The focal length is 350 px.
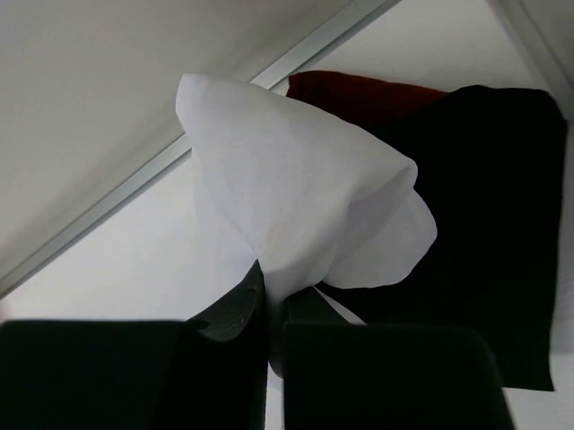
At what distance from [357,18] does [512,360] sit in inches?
11.88

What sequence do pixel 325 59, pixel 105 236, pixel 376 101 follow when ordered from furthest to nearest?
pixel 105 236
pixel 325 59
pixel 376 101

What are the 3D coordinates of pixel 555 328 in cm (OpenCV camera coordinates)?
(19.3, 8.6, 25.8)

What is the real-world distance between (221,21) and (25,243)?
478 mm

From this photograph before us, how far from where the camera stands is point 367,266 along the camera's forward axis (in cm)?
17.0

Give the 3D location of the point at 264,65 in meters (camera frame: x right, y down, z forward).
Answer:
(-0.032, -0.151, 0.361)

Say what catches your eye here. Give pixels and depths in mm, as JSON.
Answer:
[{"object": "black t-shirt", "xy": [484, 224], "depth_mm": 214}, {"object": "metal strip", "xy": [134, 179], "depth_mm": 461}, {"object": "dark red t-shirt", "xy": [359, 90], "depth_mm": 272}]

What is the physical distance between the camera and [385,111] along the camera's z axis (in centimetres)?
26.3

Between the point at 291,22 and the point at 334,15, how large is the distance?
0.137 ft

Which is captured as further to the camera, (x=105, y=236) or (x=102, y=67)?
(x=105, y=236)

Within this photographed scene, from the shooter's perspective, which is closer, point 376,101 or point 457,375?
point 457,375

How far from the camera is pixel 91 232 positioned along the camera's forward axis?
1.658 ft

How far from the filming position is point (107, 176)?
44.7 centimetres

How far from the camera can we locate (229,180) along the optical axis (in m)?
0.14

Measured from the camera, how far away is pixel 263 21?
0.31 m

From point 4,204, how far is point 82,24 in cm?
28.3

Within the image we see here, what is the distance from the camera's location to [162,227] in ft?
1.44

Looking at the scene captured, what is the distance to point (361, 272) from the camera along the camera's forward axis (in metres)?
0.17
